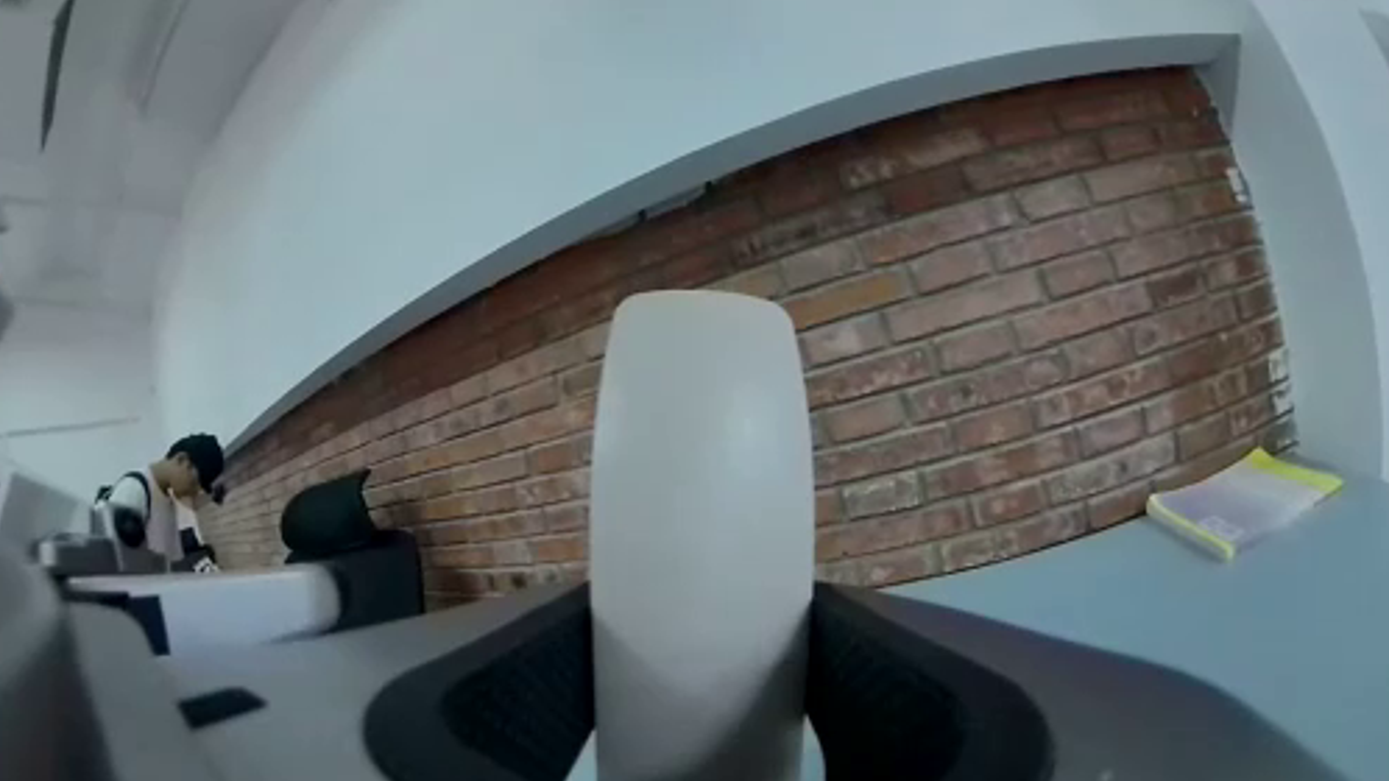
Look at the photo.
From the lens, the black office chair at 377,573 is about 72.6cm away.
